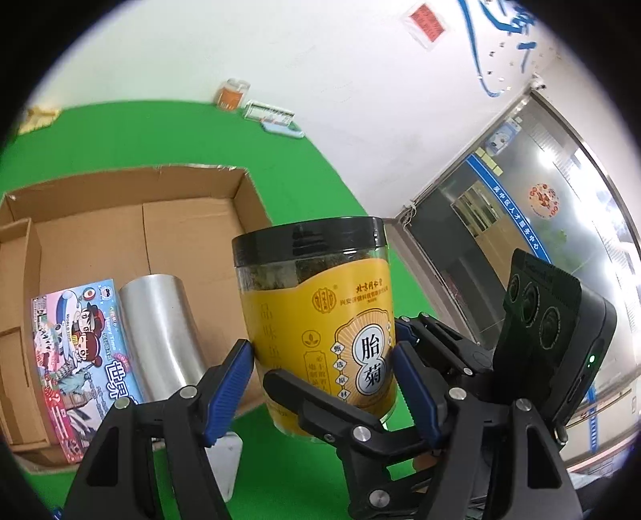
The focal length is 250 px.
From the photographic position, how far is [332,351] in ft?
0.309

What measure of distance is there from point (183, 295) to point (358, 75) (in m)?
1.075

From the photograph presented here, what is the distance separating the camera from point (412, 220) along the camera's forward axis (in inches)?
95.39

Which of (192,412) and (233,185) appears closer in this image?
(192,412)

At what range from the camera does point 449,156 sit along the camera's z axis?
5.742 feet

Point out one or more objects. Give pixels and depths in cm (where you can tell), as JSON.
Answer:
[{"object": "steel cup", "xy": [160, 340], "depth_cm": 17.6}, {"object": "clear jar", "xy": [321, 312]}, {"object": "glass door", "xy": [521, 240]}, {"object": "green table", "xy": [120, 132]}, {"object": "colourful printed pack", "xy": [75, 360]}, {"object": "open cardboard box", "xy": [192, 240], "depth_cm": 33.4}]

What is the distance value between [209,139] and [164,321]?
20.12 inches

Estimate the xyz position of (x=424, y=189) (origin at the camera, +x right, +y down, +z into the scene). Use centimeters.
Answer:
(101.4, -83.8, 214.9)

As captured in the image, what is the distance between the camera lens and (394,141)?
1315mm

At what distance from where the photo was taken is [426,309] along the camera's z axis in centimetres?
60.4

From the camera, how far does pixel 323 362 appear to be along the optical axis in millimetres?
94

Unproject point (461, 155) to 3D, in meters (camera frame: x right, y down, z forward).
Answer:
(1.284, -1.092, 1.795)

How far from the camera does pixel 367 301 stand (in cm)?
9.7

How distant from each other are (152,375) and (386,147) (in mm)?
1565

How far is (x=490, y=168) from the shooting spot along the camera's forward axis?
1.677 metres

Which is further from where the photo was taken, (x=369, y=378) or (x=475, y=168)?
(x=475, y=168)

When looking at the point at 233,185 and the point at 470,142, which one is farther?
the point at 470,142

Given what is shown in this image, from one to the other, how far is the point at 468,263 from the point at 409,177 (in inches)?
40.15
